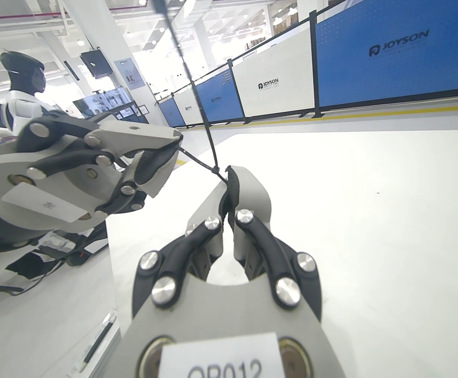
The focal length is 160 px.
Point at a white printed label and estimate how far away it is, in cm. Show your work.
Location: (253, 356)
Opposite edges: (161, 355), (279, 355)
Span in the image = 279 - 161 = 118 px
Real span ≈ 3.2 cm
Depth = focal length * real span / span in the image = 160 * 3.2 / 118 = 4.3 cm
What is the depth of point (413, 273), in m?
0.156
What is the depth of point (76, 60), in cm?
307.3
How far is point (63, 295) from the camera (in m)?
1.111
